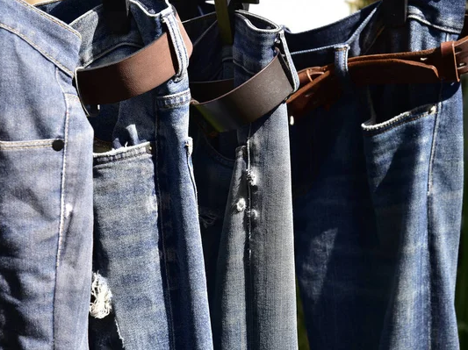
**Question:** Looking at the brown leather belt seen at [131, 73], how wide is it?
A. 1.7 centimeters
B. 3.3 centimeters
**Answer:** B.

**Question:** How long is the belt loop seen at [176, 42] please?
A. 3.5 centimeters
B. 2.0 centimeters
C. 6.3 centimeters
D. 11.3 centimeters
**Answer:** C.

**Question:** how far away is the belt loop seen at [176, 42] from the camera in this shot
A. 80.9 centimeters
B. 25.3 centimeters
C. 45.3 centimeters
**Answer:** A.

